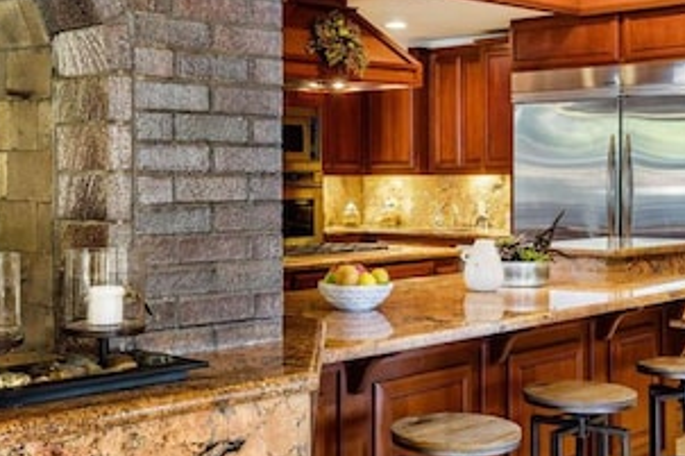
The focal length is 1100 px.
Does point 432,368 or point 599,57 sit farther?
point 599,57

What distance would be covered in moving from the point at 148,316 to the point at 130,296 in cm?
23

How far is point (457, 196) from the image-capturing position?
903cm

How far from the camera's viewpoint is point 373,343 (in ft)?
10.5

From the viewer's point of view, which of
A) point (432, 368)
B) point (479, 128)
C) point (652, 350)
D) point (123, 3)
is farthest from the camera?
point (479, 128)

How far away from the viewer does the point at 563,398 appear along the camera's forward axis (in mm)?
3712

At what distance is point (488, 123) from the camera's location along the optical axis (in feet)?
28.0

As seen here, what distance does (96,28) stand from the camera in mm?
2557

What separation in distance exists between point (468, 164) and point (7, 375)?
673 centimetres

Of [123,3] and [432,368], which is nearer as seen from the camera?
[123,3]

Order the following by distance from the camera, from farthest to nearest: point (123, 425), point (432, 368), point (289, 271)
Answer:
point (289, 271) → point (432, 368) → point (123, 425)

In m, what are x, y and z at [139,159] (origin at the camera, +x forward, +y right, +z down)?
(2.60, -0.48, -0.16)

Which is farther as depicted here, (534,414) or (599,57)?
(599,57)

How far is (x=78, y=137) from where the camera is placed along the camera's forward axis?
2665 mm

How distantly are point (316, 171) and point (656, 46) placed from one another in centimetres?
244

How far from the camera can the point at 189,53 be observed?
8.80 feet

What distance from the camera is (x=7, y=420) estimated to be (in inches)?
76.9

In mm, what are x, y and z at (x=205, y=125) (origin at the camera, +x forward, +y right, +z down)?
(2734, -343, -256)

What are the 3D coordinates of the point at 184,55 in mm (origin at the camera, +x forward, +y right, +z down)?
(2673, -386, -423)

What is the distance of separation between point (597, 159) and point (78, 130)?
205 inches

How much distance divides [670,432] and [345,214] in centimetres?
454

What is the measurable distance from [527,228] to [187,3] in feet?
17.7

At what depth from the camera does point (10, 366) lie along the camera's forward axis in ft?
7.69
